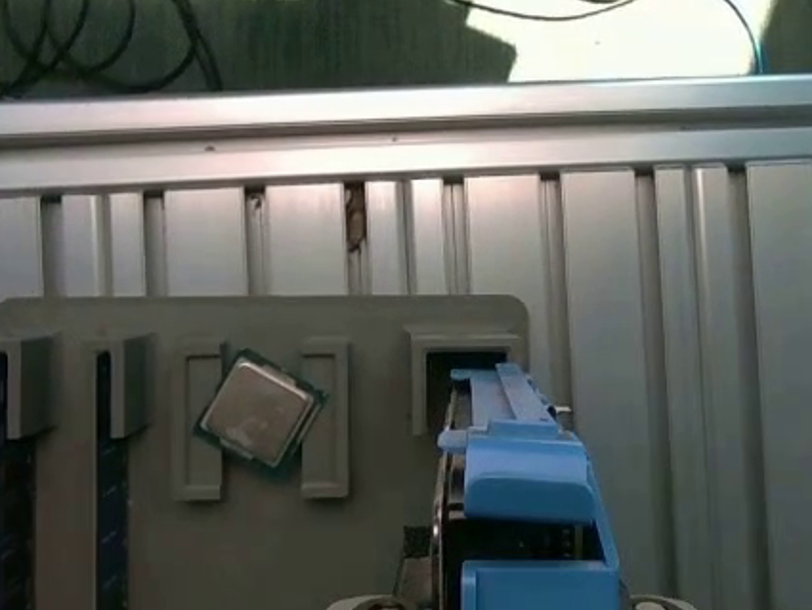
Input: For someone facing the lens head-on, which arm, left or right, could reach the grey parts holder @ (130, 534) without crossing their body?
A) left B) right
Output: B
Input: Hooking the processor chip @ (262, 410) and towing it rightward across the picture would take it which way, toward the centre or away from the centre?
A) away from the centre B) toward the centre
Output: B
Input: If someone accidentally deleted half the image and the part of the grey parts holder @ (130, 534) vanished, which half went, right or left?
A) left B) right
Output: A
